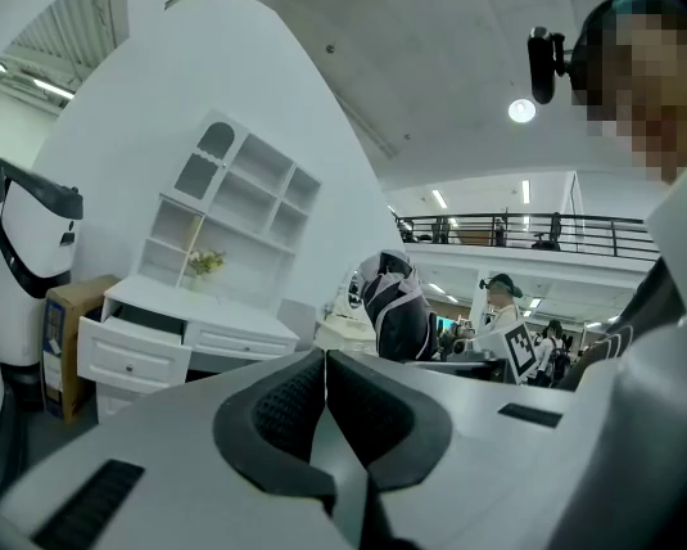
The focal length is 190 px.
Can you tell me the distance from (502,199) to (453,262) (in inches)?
109.78

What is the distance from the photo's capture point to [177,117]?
0.868 meters

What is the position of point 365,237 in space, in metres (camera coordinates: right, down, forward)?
(0.297, -0.506, 2.563)

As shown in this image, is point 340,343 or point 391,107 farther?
point 391,107

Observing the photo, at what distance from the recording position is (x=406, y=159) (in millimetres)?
5600

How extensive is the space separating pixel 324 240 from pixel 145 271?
164.4 cm

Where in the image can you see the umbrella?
(403, 310)

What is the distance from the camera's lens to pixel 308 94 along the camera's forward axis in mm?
1590

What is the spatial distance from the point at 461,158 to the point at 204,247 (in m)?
6.747

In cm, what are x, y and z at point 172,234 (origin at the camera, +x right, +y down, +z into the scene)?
(-121.4, -27.0, 106.4)

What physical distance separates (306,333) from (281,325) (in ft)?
2.240

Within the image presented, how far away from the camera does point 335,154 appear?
6.565 ft

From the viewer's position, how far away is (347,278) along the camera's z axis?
94.58 inches

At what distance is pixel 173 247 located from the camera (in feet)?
3.055

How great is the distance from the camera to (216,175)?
101.2 centimetres

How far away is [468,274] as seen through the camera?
5135 millimetres

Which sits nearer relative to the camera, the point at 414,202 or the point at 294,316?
the point at 294,316
